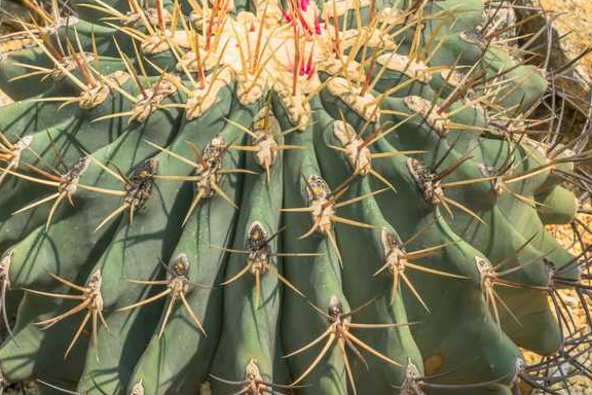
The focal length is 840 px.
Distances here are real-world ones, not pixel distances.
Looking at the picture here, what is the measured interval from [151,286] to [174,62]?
53 cm

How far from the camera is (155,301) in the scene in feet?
5.95

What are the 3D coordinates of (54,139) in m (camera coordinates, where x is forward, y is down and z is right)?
(1.92, -0.13, -0.55)

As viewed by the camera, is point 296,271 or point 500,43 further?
point 500,43

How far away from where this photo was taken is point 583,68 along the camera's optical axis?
10.8ft

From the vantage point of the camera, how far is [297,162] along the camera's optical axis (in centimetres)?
178

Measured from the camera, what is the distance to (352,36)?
1.98m

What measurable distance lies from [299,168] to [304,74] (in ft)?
0.79

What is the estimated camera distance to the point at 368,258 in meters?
1.70

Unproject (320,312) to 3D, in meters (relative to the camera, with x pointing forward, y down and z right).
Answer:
(1.64, 0.22, 0.05)

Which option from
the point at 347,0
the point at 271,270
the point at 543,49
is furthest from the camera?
the point at 543,49

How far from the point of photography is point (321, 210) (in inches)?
66.0

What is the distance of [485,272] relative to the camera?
172 cm

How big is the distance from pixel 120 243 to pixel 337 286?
1.53 feet

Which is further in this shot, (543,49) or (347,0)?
(543,49)

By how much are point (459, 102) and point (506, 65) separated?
363mm

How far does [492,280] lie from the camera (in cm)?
173

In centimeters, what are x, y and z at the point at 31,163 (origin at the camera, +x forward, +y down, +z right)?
(189, -8, -60)

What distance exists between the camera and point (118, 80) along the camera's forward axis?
1920mm

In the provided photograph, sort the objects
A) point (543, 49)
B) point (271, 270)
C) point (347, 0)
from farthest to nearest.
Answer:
point (543, 49) > point (347, 0) > point (271, 270)

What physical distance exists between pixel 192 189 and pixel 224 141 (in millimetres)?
124

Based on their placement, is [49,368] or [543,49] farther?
[543,49]

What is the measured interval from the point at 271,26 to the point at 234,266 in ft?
2.07
